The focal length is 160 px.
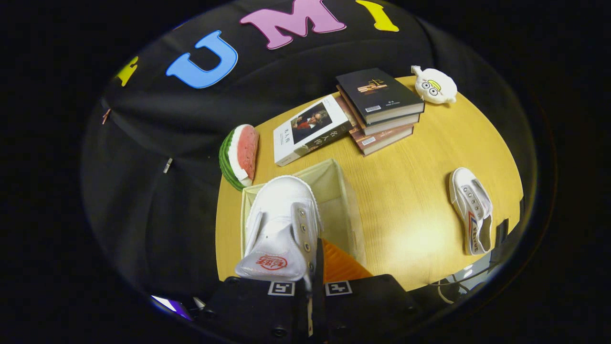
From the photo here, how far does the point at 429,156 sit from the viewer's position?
1.009 feet

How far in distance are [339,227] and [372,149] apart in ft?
0.765

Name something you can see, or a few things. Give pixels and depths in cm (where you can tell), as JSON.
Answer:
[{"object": "desk", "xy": [405, 200], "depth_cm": 30.2}, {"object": "white canvas shoe", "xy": [281, 230]}, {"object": "small plush toy", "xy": [435, 85]}, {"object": "storage box", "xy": [342, 191]}, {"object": "orange panel", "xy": [342, 265]}, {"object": "single book", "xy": [310, 128], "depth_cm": 43.2}]

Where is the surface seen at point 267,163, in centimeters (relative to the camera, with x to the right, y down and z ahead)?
(-15.7, -6.0, 54.5)

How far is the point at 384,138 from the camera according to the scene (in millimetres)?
347

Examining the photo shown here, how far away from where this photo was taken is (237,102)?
604mm

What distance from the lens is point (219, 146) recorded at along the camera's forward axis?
0.812m

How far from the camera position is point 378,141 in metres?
0.353

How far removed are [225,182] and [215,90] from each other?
0.505m

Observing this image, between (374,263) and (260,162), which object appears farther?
(260,162)

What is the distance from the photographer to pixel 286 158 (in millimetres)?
467

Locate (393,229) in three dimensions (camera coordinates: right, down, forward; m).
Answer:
(0.178, 0.126, 0.290)

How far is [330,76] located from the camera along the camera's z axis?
0.554 m

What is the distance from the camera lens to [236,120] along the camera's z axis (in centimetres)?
68.9

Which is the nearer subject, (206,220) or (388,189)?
(388,189)

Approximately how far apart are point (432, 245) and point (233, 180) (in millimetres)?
611

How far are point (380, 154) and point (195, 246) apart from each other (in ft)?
3.592

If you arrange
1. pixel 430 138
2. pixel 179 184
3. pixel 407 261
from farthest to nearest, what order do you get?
pixel 179 184 > pixel 430 138 > pixel 407 261
